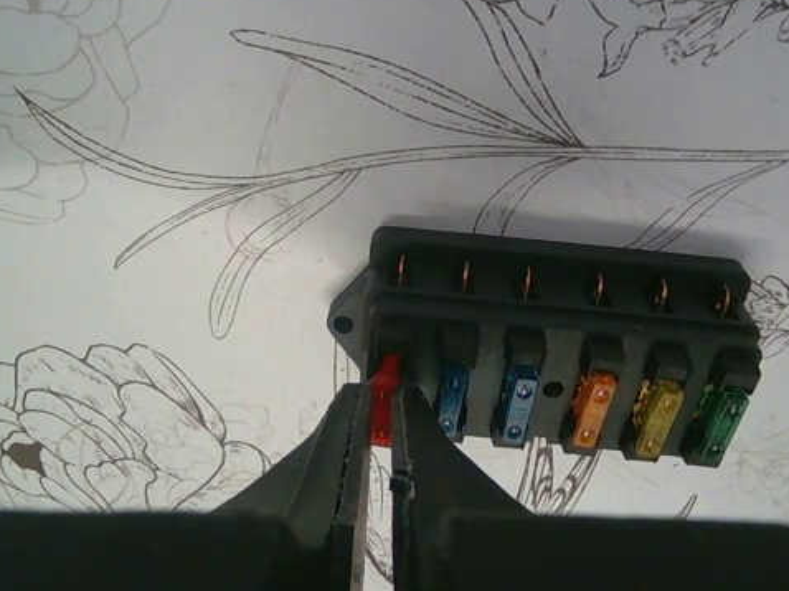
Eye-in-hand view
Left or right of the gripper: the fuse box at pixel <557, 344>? Right
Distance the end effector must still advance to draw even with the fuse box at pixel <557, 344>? 0.011 m
